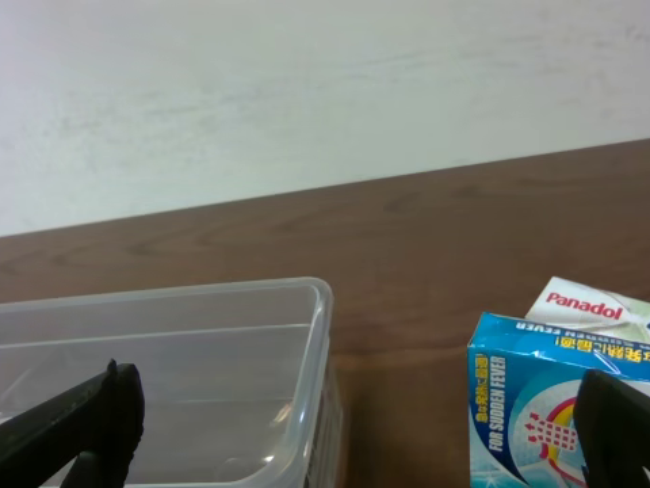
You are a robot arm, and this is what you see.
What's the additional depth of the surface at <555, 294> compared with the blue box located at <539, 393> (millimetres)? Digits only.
124
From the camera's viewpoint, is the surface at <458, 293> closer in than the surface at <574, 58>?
Yes
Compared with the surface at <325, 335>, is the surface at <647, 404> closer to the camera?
Yes
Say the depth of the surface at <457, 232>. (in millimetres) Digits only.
458
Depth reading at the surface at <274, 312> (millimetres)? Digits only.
302
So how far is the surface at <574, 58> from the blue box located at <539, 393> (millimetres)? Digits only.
489
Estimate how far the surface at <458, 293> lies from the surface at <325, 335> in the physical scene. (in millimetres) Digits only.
187
